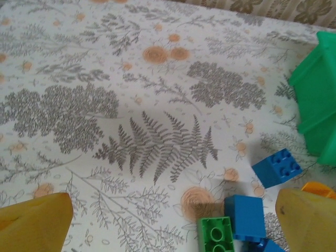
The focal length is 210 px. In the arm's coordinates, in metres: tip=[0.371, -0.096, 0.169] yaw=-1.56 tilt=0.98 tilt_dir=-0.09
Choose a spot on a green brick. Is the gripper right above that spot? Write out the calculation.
Green brick: at (216, 235)
Going straight down, the gripper lands at: (154, 225)
Offset right in the picture ~ 0.064 m
Offset up in the picture ~ -0.011 m
Picture right, in the arm's axes = (cos(yaw), sin(yaw)) = (cos(-1.56), sin(-1.56)) = (0.011, -1.000)
Picture up, in the arm's axes = (-sin(yaw), cos(yaw)) = (1.000, 0.011)
Move = offset right * picture right + offset up * picture up = 0.064 * (0.011, -1.000) + (-0.011) * (1.000, 0.011) = (-0.010, -0.064) m
Goal = tip + move = (0.371, -0.096) + (-0.010, -0.064) = (0.361, -0.160) m
Length of the move = sqrt((-0.010)**2 + (-0.064)**2) = 0.065 m
Lined up (within 0.02 m)? 0.065 >= 0.02, so no
